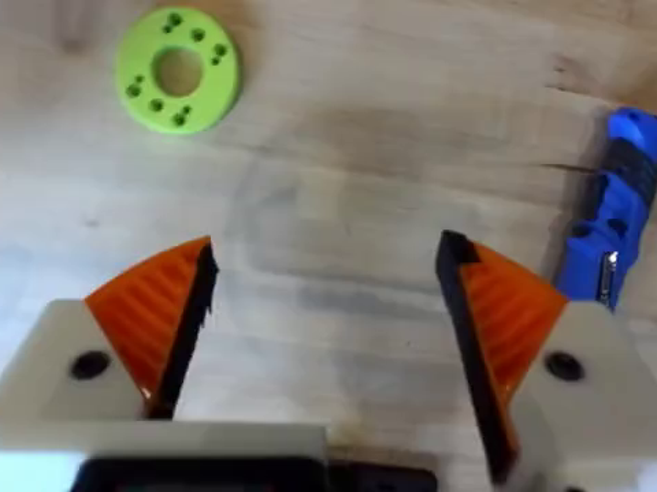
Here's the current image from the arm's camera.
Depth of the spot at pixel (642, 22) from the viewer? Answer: approx. 40.5 centimetres
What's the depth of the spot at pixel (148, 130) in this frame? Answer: approx. 38.4 centimetres
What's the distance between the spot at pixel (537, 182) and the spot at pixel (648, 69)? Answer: approx. 12.6 centimetres
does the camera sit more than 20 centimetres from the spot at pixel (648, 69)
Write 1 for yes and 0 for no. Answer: 1
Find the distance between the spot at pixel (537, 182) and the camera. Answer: approx. 41.8 centimetres
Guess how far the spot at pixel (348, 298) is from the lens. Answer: approx. 42.0 centimetres
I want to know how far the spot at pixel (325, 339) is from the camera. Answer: approx. 42.4 centimetres
